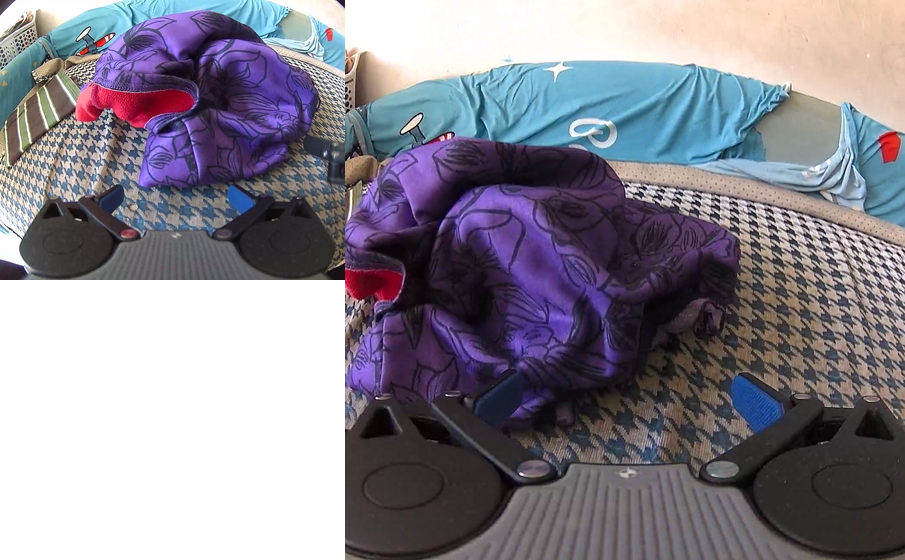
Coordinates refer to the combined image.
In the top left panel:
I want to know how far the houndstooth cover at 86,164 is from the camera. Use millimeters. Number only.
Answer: 202
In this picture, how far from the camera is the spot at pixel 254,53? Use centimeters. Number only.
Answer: 14.6
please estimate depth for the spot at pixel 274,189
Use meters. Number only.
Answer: 0.163
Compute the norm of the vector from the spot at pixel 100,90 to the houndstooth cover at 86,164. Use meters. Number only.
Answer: 0.112
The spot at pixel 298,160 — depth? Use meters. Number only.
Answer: 0.179
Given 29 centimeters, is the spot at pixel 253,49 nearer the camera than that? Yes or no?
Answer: yes
